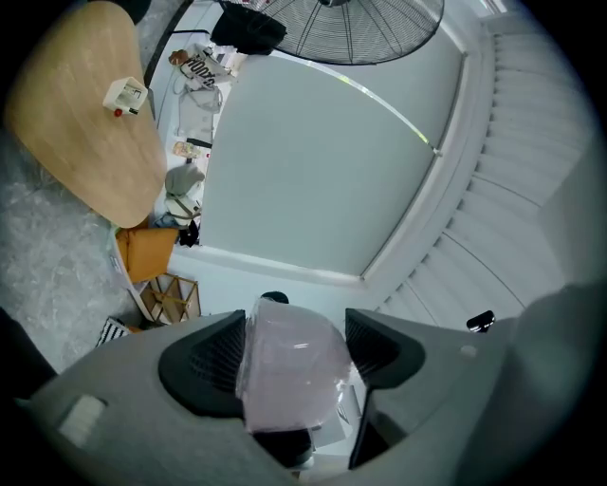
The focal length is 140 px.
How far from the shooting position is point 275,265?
1.464m

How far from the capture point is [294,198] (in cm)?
119.4

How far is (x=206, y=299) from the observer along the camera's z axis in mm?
1355

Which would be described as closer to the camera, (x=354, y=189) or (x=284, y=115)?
(x=284, y=115)

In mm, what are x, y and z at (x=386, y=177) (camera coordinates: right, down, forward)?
(819, -611, 1214)

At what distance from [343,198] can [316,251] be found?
0.605 meters

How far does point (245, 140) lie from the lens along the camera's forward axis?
0.903m

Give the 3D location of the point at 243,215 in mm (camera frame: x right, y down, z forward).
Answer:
(-517, -217, 1193)

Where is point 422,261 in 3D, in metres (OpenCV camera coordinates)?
(1.470, 0.256, 1.445)

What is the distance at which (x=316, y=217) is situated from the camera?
1.320m

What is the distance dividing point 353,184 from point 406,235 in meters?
0.865

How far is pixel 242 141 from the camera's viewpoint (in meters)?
0.903

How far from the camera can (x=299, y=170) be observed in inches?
42.60

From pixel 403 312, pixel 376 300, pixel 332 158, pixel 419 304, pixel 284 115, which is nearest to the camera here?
pixel 284 115

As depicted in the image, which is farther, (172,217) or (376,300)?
(376,300)

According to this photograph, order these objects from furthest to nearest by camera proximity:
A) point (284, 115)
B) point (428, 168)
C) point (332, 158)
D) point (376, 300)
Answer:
point (376, 300)
point (428, 168)
point (332, 158)
point (284, 115)

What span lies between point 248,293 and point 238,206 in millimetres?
885

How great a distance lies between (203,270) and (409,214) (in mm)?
2222

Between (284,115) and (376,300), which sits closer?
(284,115)

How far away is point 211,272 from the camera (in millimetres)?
1191

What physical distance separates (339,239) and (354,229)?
195 mm

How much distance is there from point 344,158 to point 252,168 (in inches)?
29.74

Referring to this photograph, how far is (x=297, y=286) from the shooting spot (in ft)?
4.760
